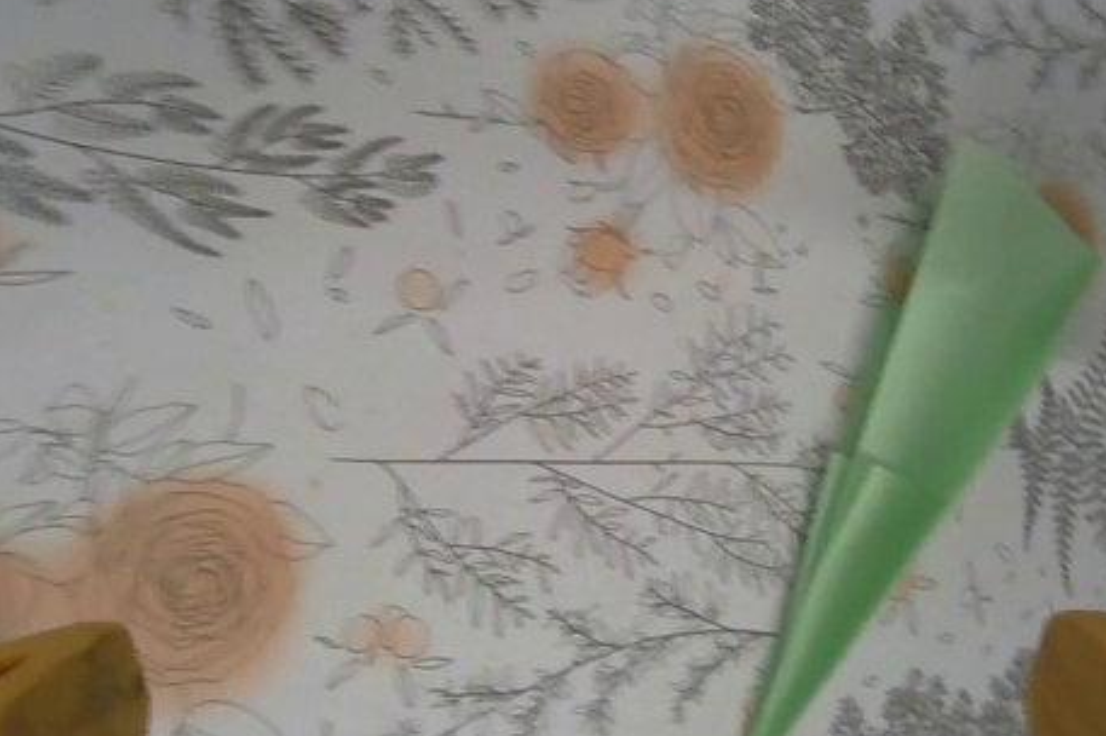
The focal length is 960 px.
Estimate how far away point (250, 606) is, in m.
0.196
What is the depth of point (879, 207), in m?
0.286
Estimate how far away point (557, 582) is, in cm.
23.0
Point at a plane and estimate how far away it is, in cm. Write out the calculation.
Position in the image: (913, 458)
Opposite edges: (817, 696), (1035, 186)
Apparent size = √((1035 - 817)² + (696 - 186)²) = 555 px
Actual size ≈ 17.6 cm
Distance = focal length · actual size / apparent size = 960 · 17.6 / 555 = 30.4 cm
